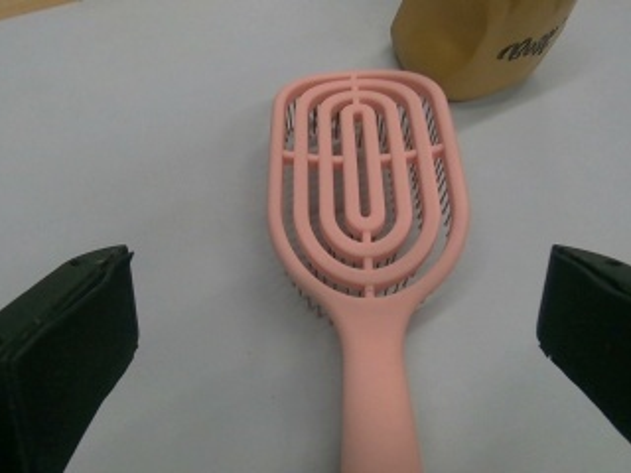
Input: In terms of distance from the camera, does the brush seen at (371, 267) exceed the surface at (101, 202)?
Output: no
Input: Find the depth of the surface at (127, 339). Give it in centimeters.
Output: 8.6 cm
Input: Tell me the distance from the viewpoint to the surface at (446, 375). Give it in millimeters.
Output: 165 mm
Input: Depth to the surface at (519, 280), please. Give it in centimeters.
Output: 18.6 cm
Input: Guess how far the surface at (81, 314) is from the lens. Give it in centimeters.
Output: 7.0 cm
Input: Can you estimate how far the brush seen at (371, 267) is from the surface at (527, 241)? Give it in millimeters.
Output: 87 mm
